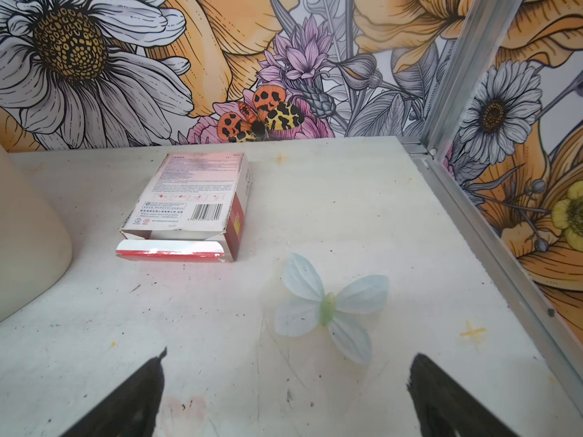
the flattened red-and-white carton near (188,204) distance along gripper axis (centimetres)	17.4
the flattened red-and-white carton near (188,204) offset left or right (centimetres)	10.2 left
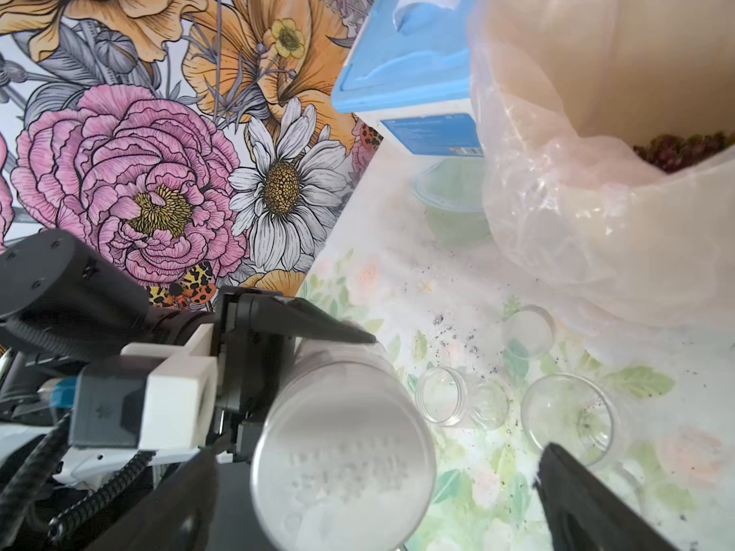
the lined bin near (649,72) distance along gripper axis (centimetres)	27.7
the lined bin near (649,72) offset left or right (centimetres)	24.3 right
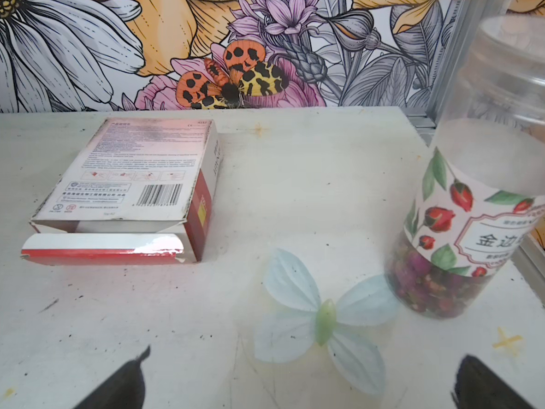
the labelled jar near (500,194) distance along gripper axis (centimetres)	7.0
the labelled jar near (500,194) offset left or right (centimetres)	9.5 right
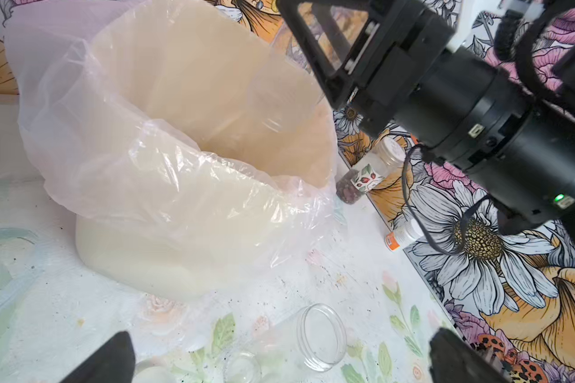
the smaller jar near (242,373) distance along gripper axis (centimetres)	18.0
the thin plastic bag near (74,72) offset left or right (centimetres)	13.0 left
